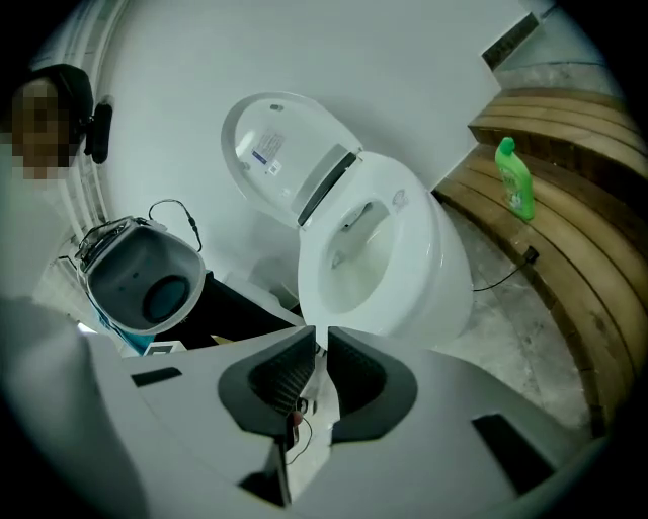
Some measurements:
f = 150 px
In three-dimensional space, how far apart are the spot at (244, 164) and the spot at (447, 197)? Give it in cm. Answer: 85
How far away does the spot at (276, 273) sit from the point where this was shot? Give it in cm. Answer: 101
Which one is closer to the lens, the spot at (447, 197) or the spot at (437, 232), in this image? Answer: spot at (437, 232)
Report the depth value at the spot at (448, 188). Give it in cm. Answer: 51
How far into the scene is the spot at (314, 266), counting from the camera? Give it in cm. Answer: 40
